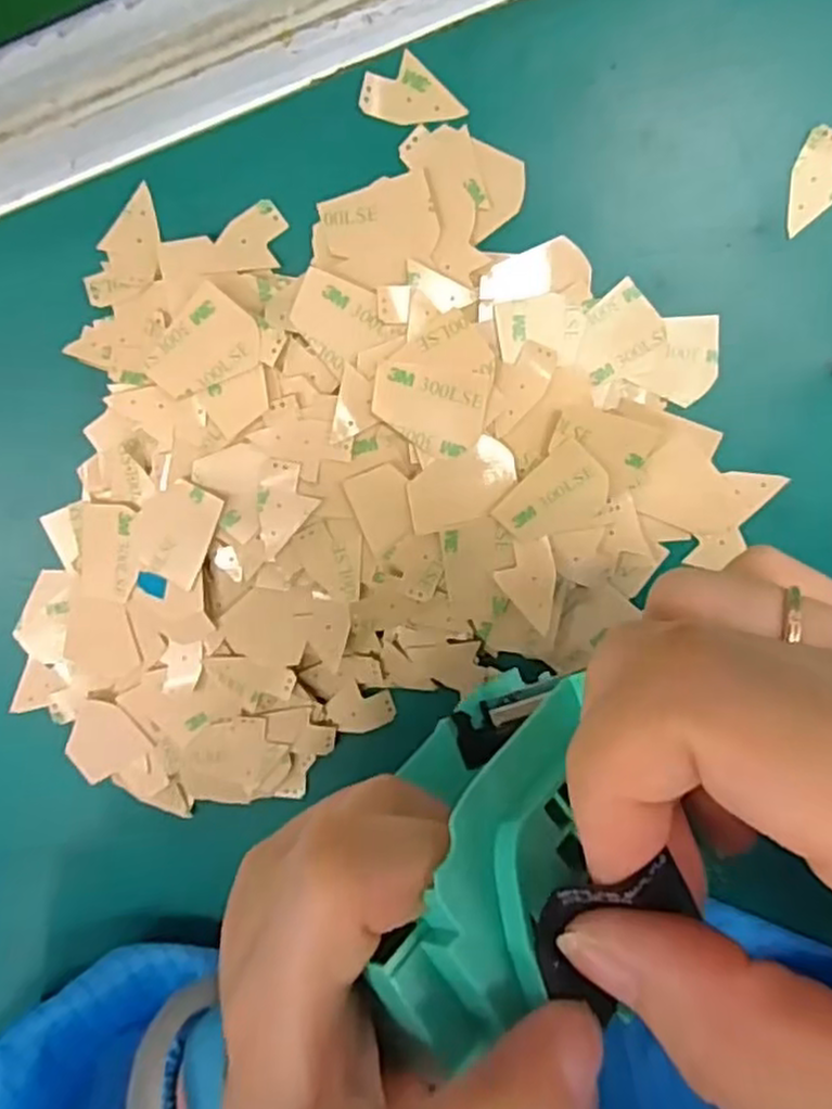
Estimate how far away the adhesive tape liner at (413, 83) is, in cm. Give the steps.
Opposite edges: (358, 106), (465, 106)
Real span ~ 2.8 cm
Apparent span = 465 - 358 = 107 px
Focal length ~ 770 px
Depth = focal length * real span / apparent span = 770 * 2.8 / 107 = 20.1 cm
